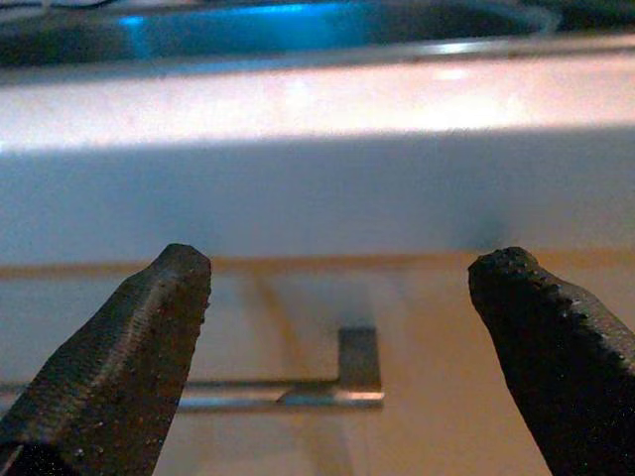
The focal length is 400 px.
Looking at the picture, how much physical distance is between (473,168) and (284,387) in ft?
0.291

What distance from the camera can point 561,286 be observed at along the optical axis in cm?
7.3

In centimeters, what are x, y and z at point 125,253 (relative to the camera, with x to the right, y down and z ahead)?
(-5.0, 0.5, 10.5)

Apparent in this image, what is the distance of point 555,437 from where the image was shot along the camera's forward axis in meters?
0.070

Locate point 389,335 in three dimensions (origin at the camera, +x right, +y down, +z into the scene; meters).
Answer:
(0.024, 0.034, 0.132)

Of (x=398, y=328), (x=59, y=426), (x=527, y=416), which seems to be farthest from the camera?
(x=398, y=328)

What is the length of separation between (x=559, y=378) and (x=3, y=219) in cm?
12.9

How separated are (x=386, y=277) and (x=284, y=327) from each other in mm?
39

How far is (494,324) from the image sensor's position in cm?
8.9

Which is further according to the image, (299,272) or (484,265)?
(299,272)

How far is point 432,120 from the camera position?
0.280 ft

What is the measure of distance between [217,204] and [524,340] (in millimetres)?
73

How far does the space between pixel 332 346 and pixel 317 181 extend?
0.069m

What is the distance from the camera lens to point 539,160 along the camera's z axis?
8.6cm

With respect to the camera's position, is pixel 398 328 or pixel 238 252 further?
pixel 398 328

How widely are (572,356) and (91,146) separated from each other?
0.106m

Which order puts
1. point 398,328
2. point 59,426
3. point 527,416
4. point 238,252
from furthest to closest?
1. point 398,328
2. point 238,252
3. point 527,416
4. point 59,426

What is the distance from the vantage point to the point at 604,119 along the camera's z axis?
0.269 feet

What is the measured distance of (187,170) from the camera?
0.302ft

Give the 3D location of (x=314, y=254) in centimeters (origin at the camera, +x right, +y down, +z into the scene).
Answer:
(-0.1, 0.6, 10.4)

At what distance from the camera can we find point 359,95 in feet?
0.344

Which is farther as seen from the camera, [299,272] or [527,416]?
[299,272]

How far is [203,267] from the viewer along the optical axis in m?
0.088
